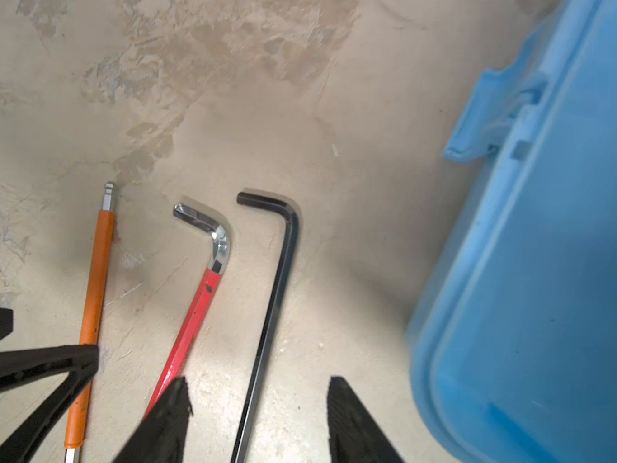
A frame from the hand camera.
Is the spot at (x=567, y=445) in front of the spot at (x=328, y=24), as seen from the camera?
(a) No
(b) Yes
(b)
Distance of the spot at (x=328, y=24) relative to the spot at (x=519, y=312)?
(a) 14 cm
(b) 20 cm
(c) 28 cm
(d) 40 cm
(b)
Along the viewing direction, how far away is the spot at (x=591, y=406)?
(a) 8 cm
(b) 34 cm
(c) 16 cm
(c)
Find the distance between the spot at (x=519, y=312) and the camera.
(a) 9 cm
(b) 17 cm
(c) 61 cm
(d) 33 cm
(b)
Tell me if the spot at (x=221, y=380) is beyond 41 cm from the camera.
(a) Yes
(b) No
(b)
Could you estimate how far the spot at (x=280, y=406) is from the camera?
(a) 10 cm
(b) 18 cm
(b)
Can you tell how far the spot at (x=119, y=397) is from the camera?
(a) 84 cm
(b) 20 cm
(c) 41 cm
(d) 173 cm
(b)
